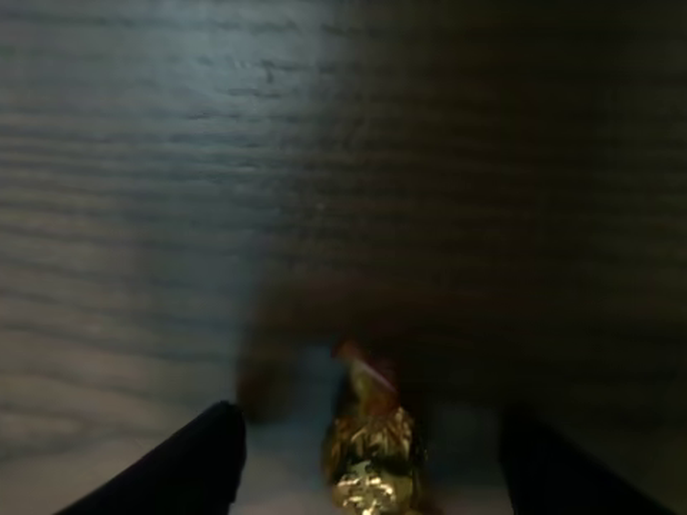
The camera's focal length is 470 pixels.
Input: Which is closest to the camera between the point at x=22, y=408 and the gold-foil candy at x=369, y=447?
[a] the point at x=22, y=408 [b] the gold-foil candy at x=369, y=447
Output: b
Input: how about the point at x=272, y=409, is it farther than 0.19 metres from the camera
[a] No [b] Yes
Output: a
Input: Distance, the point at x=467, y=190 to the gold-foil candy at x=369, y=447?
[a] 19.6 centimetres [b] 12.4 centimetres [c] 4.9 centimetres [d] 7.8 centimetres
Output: c
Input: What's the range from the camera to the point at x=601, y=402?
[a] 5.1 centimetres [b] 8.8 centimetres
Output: b
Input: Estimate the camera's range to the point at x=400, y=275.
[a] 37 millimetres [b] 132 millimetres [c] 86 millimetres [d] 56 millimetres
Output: c
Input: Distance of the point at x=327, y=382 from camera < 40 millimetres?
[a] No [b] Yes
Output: a
